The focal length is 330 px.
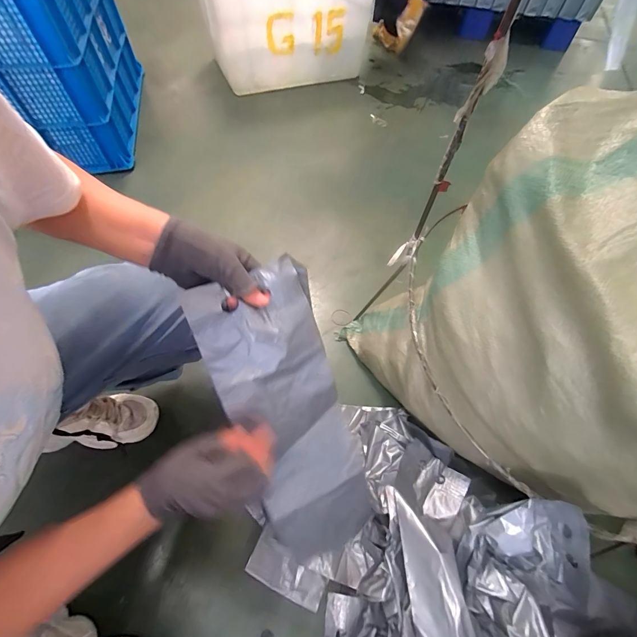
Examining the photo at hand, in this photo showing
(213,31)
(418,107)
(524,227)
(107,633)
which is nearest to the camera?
(524,227)

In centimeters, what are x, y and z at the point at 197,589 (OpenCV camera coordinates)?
(-22.1, 49.8, 60.3)

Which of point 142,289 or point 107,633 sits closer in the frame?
point 142,289

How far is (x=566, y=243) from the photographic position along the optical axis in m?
0.370

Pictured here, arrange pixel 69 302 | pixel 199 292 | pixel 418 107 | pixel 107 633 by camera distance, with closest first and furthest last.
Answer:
pixel 199 292, pixel 69 302, pixel 107 633, pixel 418 107

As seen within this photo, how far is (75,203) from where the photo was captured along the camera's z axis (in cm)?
33.6

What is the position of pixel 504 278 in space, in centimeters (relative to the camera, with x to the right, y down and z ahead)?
(27.1, -5.8, 46.5)

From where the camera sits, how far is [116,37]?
1313mm

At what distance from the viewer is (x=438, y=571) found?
1.538 feet

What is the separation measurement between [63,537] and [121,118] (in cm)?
136.3

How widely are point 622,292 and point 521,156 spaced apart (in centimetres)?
23.0

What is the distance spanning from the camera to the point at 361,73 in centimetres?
166.1

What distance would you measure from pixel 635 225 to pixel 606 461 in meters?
0.270

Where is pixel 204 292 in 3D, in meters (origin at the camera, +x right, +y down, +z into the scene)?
(-0.126, -0.029, 0.369)

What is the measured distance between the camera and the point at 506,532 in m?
0.446

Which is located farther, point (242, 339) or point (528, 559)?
point (528, 559)

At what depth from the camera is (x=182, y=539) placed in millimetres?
667

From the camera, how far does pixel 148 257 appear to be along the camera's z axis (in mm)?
353

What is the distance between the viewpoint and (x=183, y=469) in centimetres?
35.7

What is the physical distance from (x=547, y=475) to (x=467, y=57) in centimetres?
218.4

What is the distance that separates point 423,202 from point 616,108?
1.003m

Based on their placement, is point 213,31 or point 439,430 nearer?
point 439,430

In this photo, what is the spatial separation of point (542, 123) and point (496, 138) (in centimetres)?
115.0
